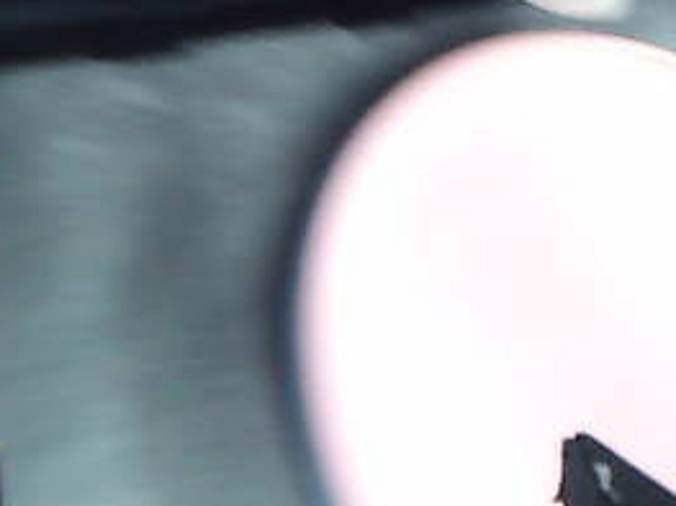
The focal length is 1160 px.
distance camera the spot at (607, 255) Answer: 35.0 cm
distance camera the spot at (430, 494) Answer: 30.3 cm
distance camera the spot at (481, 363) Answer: 32.2 cm
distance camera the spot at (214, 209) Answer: 31.2 cm
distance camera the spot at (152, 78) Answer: 31.6 cm
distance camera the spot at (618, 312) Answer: 34.5 cm
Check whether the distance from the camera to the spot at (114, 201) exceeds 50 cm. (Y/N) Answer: N
